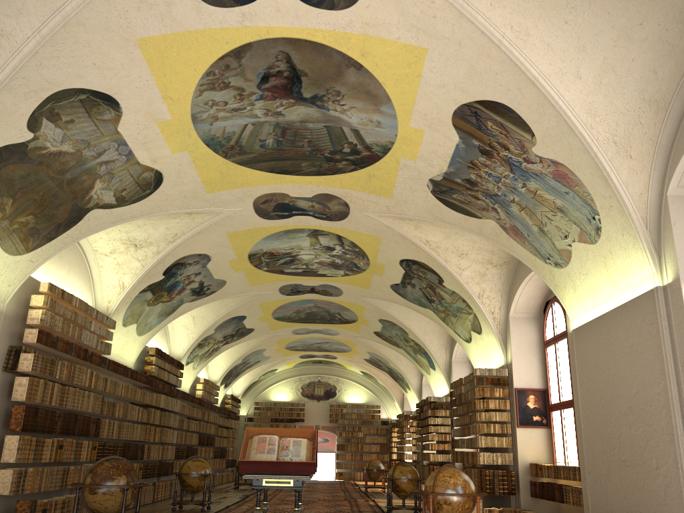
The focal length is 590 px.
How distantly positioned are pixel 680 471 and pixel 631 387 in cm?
161

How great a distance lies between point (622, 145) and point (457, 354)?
15.8 meters

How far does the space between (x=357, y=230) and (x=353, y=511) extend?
7924 mm

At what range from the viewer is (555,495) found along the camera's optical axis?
13.2 m

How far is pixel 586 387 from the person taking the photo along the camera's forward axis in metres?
10.9

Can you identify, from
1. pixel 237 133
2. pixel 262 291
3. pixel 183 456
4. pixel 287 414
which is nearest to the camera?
pixel 237 133

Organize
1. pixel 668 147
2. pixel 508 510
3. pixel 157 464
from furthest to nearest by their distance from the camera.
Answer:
1. pixel 157 464
2. pixel 508 510
3. pixel 668 147

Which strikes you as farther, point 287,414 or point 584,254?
point 287,414

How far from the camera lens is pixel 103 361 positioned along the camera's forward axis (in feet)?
49.5

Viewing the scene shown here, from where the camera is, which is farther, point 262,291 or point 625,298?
point 262,291

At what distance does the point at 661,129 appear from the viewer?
8384 millimetres

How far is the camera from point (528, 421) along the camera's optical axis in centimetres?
1522

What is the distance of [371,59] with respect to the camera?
30.0 feet

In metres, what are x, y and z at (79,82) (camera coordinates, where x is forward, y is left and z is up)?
(8.94, 3.97, 2.81)

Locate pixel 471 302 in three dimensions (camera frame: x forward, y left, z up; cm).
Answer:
(1643, -359, -94)

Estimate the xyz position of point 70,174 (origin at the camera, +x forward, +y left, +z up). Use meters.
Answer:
(10.72, 4.91, 1.71)

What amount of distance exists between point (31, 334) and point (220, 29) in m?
7.25

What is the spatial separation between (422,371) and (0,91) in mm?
21775

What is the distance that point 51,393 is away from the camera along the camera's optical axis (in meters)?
12.3

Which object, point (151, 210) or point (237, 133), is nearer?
point (237, 133)

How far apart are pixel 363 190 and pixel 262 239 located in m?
4.50

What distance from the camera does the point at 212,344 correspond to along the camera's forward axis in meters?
25.6

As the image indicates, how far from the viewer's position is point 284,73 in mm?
9726
